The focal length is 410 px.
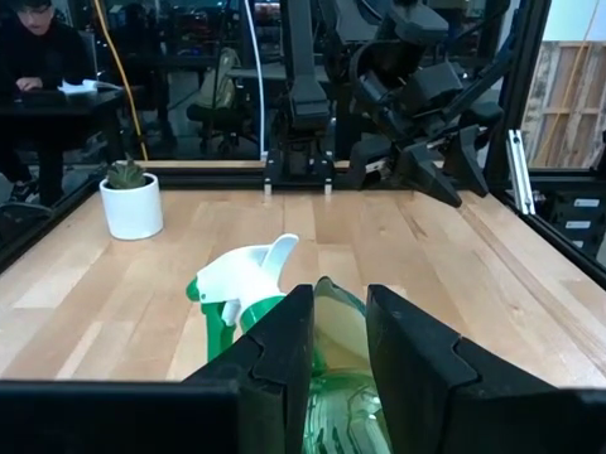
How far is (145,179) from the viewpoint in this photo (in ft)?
1.898

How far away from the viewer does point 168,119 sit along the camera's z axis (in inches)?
126.29

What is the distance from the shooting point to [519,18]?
62.6cm

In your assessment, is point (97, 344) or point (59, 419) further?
point (97, 344)

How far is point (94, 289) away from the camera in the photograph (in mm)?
461

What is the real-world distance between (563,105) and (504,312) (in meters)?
3.347

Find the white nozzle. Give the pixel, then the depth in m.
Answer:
(249, 273), 0.219 m

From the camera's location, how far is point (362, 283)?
48.0 centimetres

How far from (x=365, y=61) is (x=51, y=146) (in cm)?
225.2

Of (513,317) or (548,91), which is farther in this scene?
(548,91)

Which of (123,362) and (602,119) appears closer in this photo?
(123,362)

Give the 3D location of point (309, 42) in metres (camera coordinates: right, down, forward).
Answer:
(0.011, -0.297, 0.656)

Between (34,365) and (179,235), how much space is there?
26.1 centimetres

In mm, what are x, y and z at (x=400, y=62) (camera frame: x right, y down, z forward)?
(112, -189, 470)

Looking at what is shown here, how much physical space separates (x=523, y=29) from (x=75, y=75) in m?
2.400

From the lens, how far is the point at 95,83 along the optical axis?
2202 millimetres

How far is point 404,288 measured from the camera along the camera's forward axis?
1.550ft

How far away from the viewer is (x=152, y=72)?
121.09 inches
